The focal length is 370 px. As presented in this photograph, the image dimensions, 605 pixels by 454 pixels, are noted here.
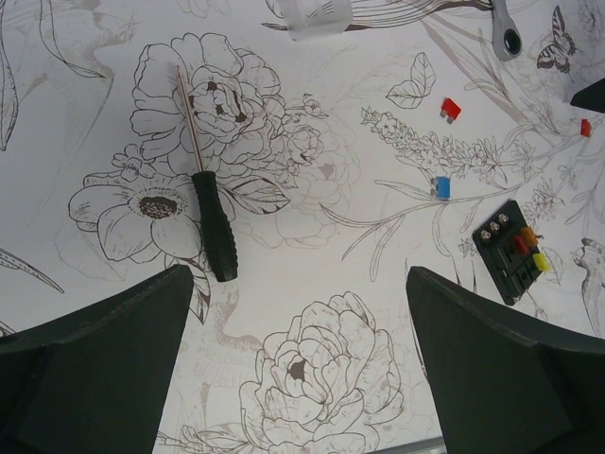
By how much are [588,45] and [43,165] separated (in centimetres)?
58.6

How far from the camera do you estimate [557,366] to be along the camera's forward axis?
6.2cm

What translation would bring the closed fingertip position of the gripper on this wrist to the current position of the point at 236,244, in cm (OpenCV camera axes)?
(-4.0, -0.6, 11.2)

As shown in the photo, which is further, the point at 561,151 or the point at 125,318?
the point at 561,151

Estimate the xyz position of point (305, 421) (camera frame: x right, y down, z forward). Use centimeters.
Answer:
(0.2, 14.5, 27.6)

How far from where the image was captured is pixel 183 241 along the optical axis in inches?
9.70

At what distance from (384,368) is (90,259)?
0.771 feet

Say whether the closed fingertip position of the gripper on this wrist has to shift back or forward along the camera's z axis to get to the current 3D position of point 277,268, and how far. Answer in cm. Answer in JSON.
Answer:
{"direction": "forward", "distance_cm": 12.3}

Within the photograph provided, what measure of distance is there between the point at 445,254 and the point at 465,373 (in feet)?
0.851

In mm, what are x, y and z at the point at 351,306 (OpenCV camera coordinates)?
(39, 63, 297)

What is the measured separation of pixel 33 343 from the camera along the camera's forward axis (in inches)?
2.83

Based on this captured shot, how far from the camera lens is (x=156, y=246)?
239 mm

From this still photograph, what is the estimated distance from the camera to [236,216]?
26.2cm

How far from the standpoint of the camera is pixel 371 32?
1.041ft

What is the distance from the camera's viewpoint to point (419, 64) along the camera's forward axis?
1.109 feet

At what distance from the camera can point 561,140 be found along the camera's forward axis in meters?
0.419

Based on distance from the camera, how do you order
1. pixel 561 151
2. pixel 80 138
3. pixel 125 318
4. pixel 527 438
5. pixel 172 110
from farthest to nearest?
pixel 561 151 → pixel 172 110 → pixel 80 138 → pixel 125 318 → pixel 527 438

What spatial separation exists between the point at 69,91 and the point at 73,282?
0.381 feet

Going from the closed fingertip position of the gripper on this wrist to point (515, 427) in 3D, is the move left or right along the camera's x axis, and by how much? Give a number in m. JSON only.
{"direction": "right", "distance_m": 0.050}

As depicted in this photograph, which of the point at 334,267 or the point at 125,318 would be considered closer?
the point at 125,318

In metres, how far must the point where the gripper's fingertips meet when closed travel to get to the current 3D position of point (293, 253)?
0.129

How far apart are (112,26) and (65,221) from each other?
12.8 centimetres

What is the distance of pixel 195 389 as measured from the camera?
245mm

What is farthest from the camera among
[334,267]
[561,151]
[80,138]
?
[561,151]

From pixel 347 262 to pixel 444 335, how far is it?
18.6cm

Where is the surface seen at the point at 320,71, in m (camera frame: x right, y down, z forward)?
(0.014, -0.126, 0.295)

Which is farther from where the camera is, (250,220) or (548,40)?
(548,40)
